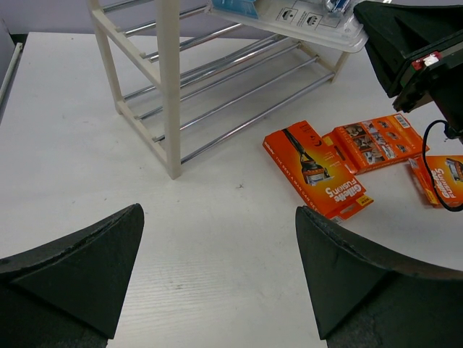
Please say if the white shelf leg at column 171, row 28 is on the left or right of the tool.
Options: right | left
left
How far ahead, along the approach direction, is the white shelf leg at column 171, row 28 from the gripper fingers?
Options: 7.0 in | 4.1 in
7.0 in
